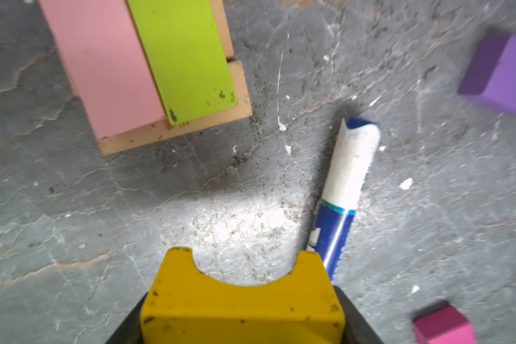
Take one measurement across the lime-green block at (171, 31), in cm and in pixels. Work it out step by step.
Real size: about 2.9 cm
Opposite edges: (141, 42), (214, 18)
Size in pixels = sqrt((214 - 141)^2 + (42 - 18)^2) = 77 px
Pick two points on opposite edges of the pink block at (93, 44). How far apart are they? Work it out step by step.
Real size: about 3.0 cm
Opposite edges: (62, 57), (135, 29)
Size in pixels = sqrt((135 - 62)^2 + (57 - 29)^2) = 78 px
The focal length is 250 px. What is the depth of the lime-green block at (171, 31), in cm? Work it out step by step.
Depth = focal length * real size / size in pixels = 250 * 2.9 / 77 = 9.4 cm
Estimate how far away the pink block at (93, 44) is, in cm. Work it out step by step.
Depth = focal length * real size / size in pixels = 250 * 3.0 / 78 = 9.6 cm
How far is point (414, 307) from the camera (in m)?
0.175
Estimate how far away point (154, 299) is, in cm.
7.4
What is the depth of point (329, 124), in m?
0.141
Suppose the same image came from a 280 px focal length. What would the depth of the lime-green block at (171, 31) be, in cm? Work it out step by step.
Depth = focal length * real size / size in pixels = 280 * 2.9 / 77 = 10.5 cm
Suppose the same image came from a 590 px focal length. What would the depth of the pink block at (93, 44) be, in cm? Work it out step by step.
Depth = focal length * real size / size in pixels = 590 * 3.0 / 78 = 22.7 cm
